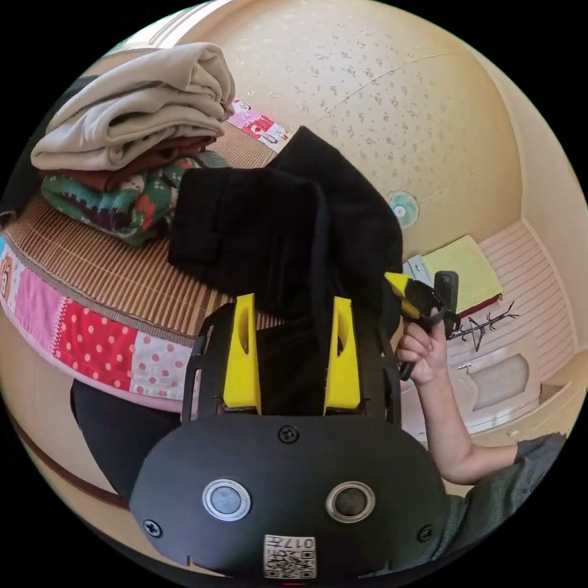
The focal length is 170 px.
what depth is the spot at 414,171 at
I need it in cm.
112.5 centimeters or so.
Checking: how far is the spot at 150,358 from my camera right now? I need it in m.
0.150 meters, roughly.
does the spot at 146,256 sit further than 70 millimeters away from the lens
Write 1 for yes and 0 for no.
1
